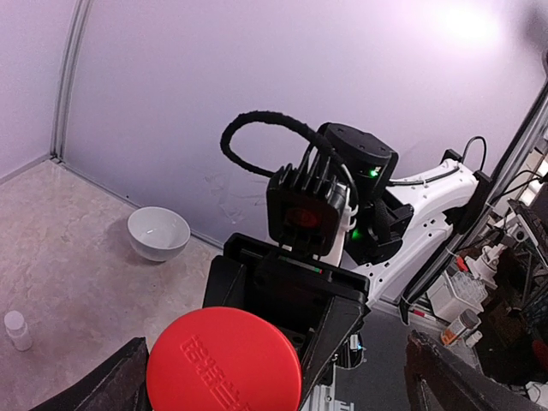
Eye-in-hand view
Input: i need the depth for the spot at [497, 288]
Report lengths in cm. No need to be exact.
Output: 274
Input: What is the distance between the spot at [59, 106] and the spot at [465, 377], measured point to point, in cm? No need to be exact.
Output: 87
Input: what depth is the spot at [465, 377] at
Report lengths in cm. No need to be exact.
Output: 6
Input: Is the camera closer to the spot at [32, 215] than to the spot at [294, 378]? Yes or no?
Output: No
